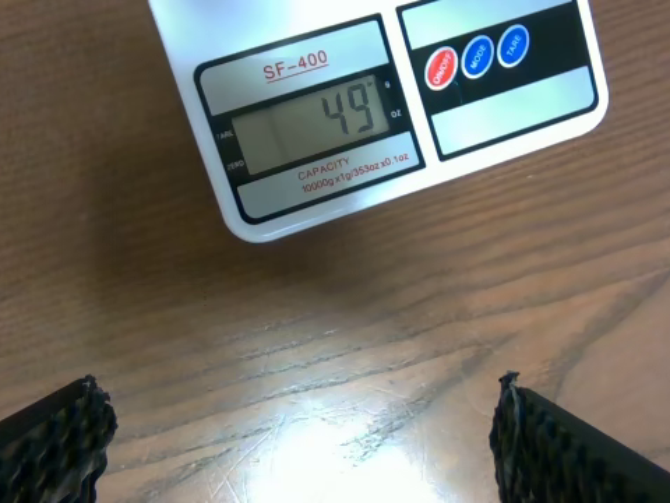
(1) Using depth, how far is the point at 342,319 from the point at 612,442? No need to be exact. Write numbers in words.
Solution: one hundred three millimetres
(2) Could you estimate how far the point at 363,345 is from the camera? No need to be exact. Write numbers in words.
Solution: one hundred seventy-one millimetres
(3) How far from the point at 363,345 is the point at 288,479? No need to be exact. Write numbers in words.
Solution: fifty-six millimetres
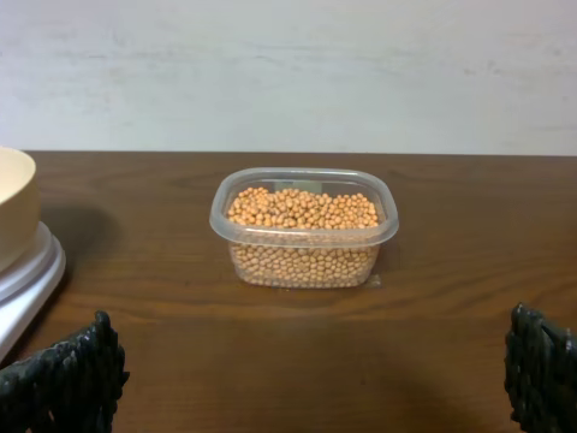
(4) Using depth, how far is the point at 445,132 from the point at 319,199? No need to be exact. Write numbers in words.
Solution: three hundred thirty-two millimetres
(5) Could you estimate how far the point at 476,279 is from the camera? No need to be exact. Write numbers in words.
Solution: three hundred fifty-three millimetres
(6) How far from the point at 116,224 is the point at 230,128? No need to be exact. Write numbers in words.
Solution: two hundred thirty-two millimetres
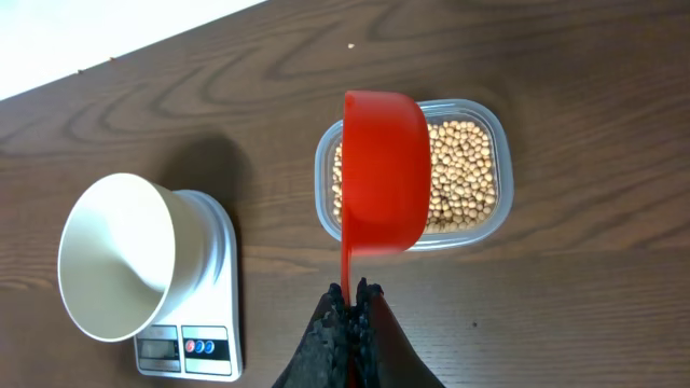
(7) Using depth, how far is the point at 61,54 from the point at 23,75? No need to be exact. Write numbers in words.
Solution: one hundred twenty millimetres
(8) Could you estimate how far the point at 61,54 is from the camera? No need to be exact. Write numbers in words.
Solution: five hundred thirty-four millimetres
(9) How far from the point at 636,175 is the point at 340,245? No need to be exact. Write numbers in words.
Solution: two hundred seventy-one millimetres
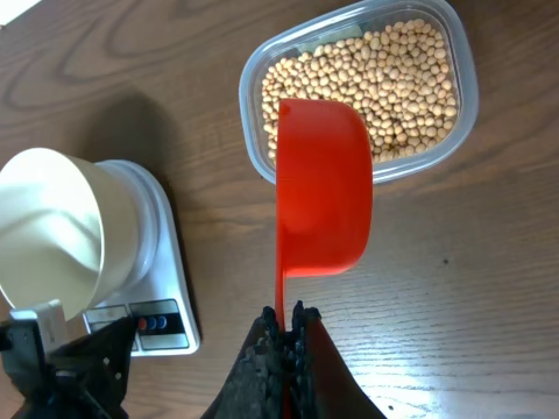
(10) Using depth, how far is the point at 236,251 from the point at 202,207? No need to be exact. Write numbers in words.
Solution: sixty millimetres
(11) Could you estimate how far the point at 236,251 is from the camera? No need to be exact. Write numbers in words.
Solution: three hundred eighty-one millimetres
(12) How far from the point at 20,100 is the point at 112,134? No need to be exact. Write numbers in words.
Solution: one hundred eighty-one millimetres
